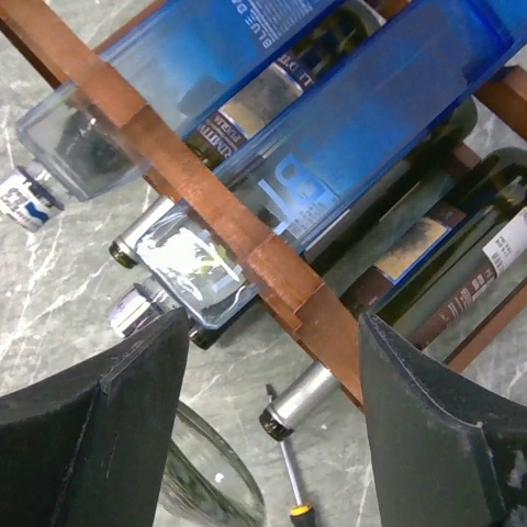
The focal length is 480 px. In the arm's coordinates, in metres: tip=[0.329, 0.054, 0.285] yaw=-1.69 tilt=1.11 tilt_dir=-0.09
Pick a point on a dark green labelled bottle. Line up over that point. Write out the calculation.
Dark green labelled bottle: at (362, 225)
Where the gripper would land: (301, 357)
Offset right in the picture: about 0.051 m
Offset up in the picture: about 0.101 m
Picture right, in the arm's axes = (cos(yaw), sin(yaw)) = (cos(-1.69), sin(-1.69)) = (-0.119, -0.993)
Picture up, in the arm's axes = (-sin(yaw), cos(yaw)) = (0.993, -0.119)
Move = offset right * picture right + offset up * picture up = 0.051 * (-0.119, -0.993) + 0.101 * (0.993, -0.119) = (0.094, -0.063) m
New position = tip + move = (0.329, 0.054) + (0.094, -0.063) = (0.423, -0.009) m
Distance to move = sqrt(0.094^2 + (-0.063)^2) = 0.113 m
Lined up to begin with (within 0.02 m)? 0.113 >= 0.02, so no
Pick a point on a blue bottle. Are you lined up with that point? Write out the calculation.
Blue bottle: at (316, 158)
Where the gripper would land: (301, 357)
Offset right in the picture: about 0.014 m
Offset up in the picture: about 0.091 m
Picture right, in the arm's axes = (cos(yaw), sin(yaw)) = (cos(-1.69), sin(-1.69)) = (-0.119, -0.993)
Picture up, in the arm's axes = (-sin(yaw), cos(yaw)) = (0.993, -0.119)
Move = offset right * picture right + offset up * picture up = 0.014 * (-0.119, -0.993) + 0.091 * (0.993, -0.119) = (0.089, -0.025) m
New position = tip + move = (0.329, 0.054) + (0.089, -0.025) = (0.418, 0.029) m
Distance to move = sqrt(0.089^2 + (-0.025)^2) = 0.092 m
Lined up (within 0.02 m)? 0.092 >= 0.02, so no
